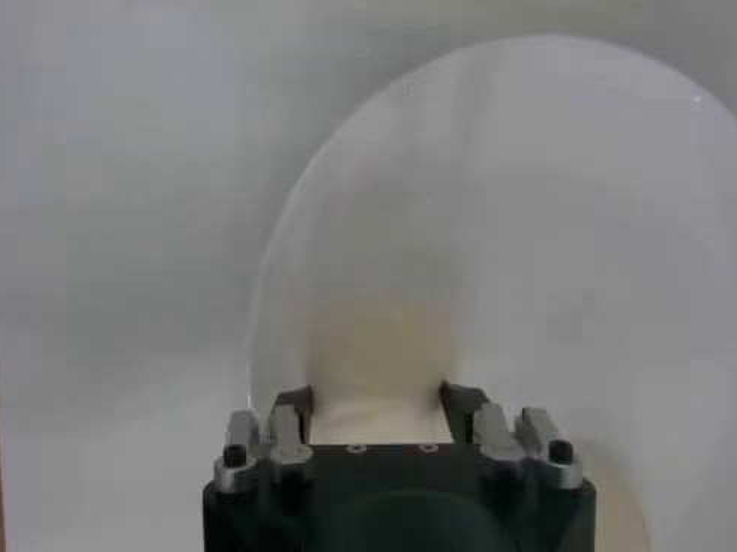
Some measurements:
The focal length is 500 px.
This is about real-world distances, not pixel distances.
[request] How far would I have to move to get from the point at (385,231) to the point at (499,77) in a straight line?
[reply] 93 mm
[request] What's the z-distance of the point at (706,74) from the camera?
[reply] 282 mm
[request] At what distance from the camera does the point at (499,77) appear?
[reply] 243 mm
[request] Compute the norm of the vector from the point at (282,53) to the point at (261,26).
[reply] 16 mm
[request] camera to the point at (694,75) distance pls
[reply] 281 mm
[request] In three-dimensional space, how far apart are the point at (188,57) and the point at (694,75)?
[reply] 273 mm
